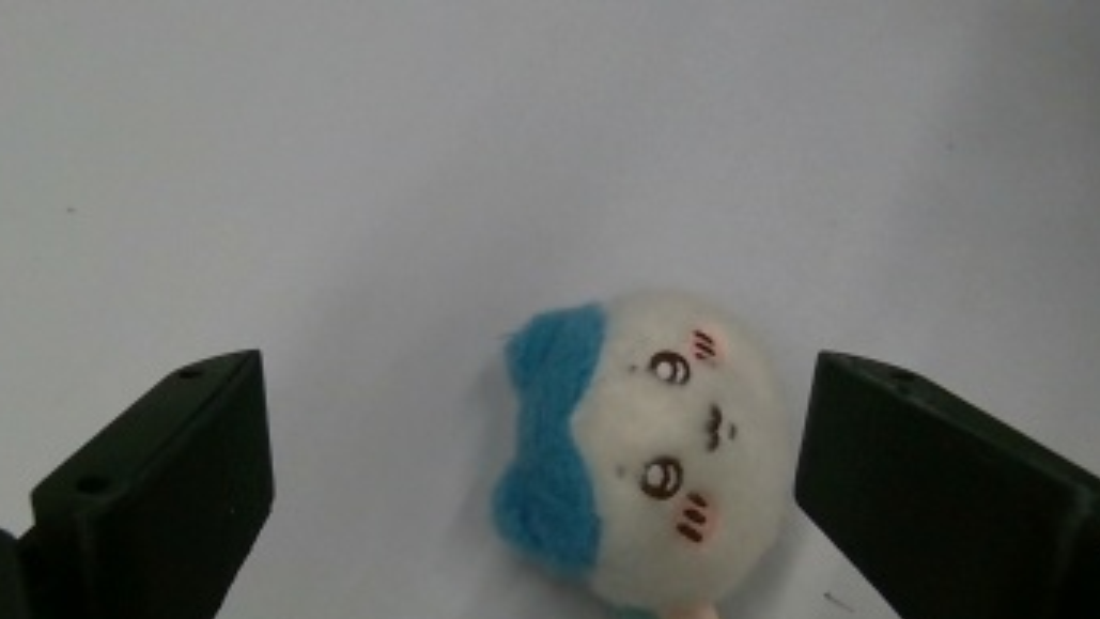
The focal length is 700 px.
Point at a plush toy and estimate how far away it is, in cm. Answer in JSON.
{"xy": [646, 447], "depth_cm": 11.9}
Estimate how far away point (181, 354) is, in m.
0.17
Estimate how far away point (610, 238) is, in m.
0.17
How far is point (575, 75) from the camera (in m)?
0.19
